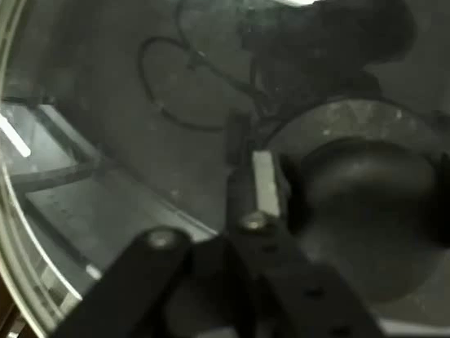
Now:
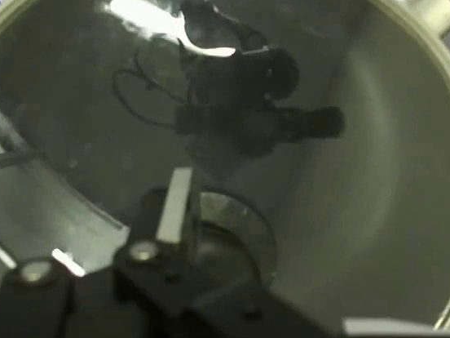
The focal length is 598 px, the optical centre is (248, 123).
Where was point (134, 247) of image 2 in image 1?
on the gripper
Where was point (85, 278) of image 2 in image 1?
on the gripper
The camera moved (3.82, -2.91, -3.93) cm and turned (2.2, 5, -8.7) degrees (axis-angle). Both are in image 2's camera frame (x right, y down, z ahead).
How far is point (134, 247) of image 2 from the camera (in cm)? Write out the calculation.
Same point in image 1: it moves with the camera, so can't triangulate
Estimated depth ≈ 11.6 cm
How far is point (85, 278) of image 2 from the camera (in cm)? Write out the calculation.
Same point in image 1: it moves with the camera, so can't triangulate
Estimated depth ≈ 11.4 cm
